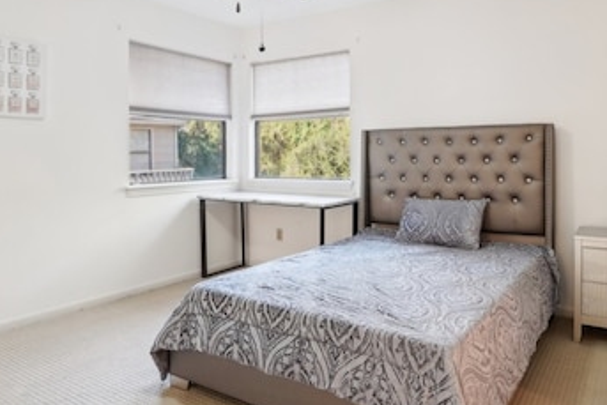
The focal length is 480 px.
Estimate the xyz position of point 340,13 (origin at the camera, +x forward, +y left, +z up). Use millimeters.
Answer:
(3996, -324, 1633)

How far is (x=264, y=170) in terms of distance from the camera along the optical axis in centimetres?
477

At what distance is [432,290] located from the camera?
2.19 m

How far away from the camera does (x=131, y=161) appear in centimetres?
395

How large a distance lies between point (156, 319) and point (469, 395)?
7.68 feet

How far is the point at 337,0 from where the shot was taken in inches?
149

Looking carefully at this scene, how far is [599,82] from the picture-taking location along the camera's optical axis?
2.97 metres

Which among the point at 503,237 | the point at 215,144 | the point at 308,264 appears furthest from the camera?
the point at 215,144

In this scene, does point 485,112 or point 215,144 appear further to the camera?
point 215,144

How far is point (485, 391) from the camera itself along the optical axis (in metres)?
1.74

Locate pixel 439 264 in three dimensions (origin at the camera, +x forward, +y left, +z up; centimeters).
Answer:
(264, -74, -33)

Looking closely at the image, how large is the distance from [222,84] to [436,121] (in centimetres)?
213

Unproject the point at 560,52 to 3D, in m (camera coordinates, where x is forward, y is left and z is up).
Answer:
(3.07, -1.72, 1.01)

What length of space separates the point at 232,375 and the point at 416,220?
1640mm

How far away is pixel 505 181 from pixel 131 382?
251 cm

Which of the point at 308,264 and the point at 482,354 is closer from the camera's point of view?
the point at 482,354

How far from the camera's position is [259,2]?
387cm

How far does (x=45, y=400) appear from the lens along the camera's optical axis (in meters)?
2.37

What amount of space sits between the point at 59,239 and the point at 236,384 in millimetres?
1933

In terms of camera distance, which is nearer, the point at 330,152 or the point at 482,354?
the point at 482,354

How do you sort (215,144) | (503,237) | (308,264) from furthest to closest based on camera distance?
(215,144)
(503,237)
(308,264)

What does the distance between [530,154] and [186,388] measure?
8.04 ft

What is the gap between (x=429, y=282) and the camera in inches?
91.5
